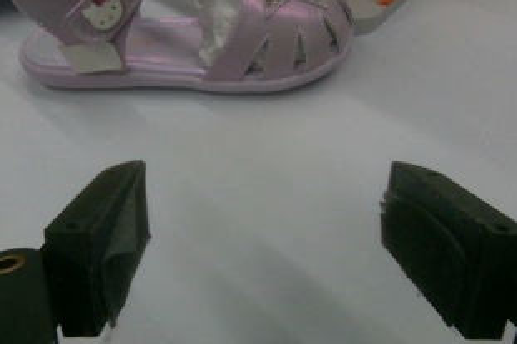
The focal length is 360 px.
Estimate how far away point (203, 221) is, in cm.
14.4
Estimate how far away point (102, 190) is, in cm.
7.9
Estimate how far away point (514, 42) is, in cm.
23.4
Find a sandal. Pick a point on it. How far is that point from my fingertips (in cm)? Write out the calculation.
Where the fingertips would meet: at (260, 179), depth ≈ 11.2 cm
Sandal: at (102, 47), depth ≈ 16.3 cm
Forward = object depth − fingertip depth = 16.3 − 11.2 = 5.1 cm
Right of the fingertips ≈ -6.8 cm
Down from the fingertips ≈ -5.7 cm
Total distance = √(forward² + right² + down²) = √(5.1² + (-6.8)² + (-5.7)²) = 10.2 cm
